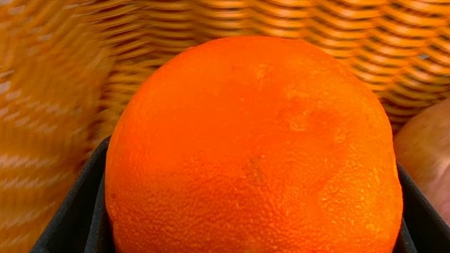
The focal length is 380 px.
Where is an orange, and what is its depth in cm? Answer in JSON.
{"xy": [255, 192], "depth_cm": 7.0}
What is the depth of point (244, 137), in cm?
7.3
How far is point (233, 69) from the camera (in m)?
0.081
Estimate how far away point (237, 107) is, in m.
0.076
